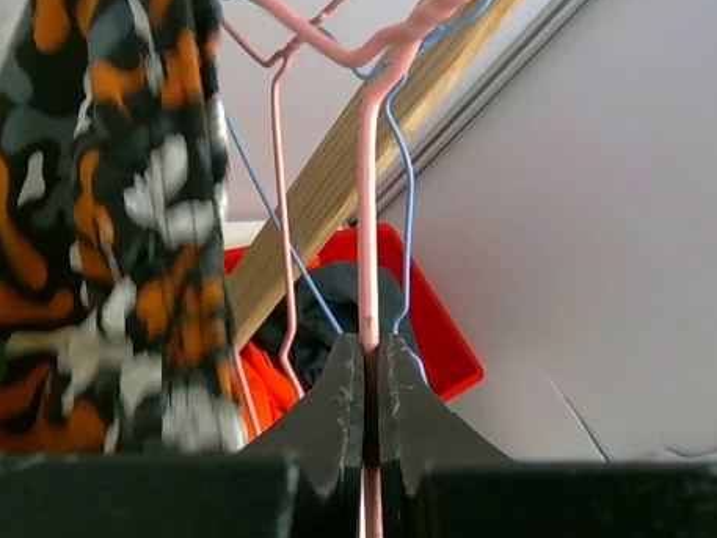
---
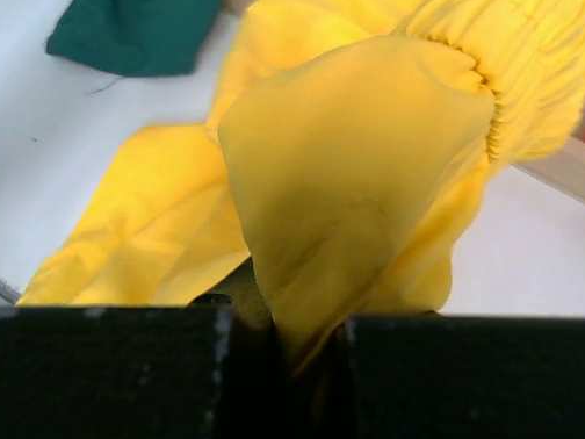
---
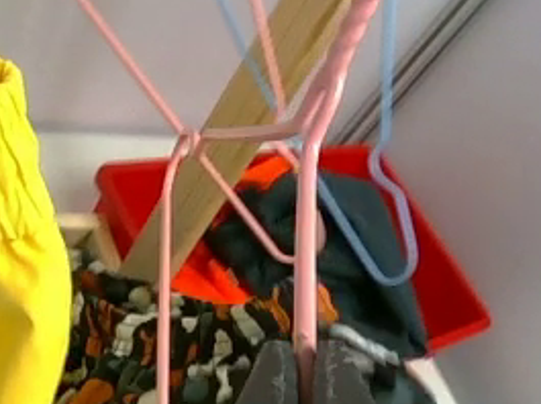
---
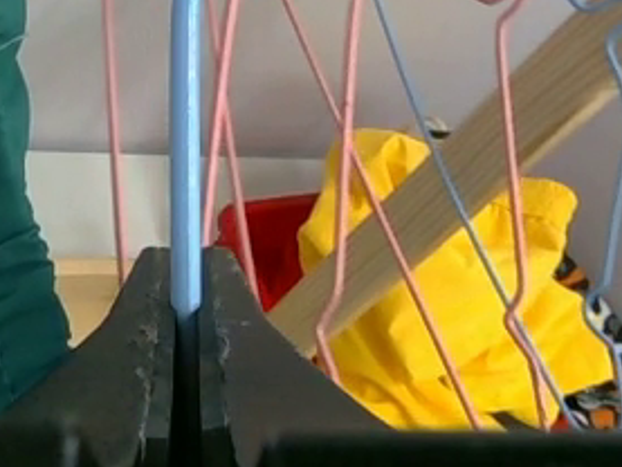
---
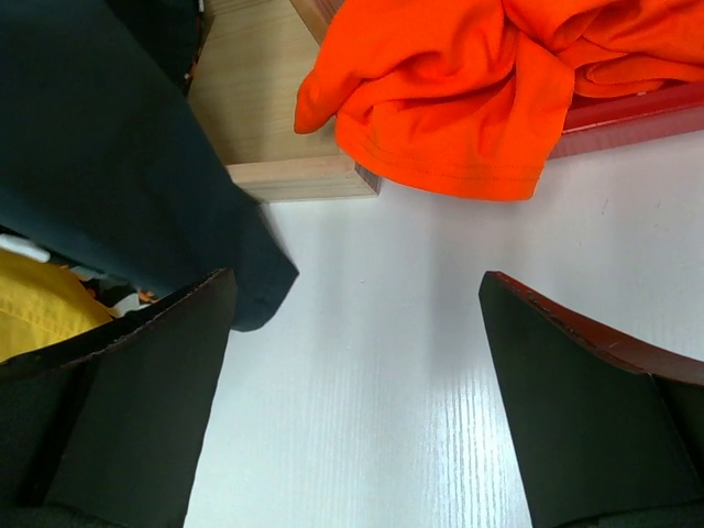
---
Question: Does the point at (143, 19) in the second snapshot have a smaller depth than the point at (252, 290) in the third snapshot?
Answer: Yes.

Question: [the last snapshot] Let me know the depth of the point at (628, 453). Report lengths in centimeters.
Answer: 7.2

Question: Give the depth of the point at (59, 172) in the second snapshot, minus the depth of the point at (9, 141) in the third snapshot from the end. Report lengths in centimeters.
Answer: 20.1

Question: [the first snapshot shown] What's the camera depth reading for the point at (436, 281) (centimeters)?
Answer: 101.3

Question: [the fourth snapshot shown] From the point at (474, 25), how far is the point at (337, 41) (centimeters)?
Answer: 16.2

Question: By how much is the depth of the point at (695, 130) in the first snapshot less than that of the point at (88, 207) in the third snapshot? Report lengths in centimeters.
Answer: 14.5

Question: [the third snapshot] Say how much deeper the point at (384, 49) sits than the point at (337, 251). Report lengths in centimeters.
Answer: 19.8

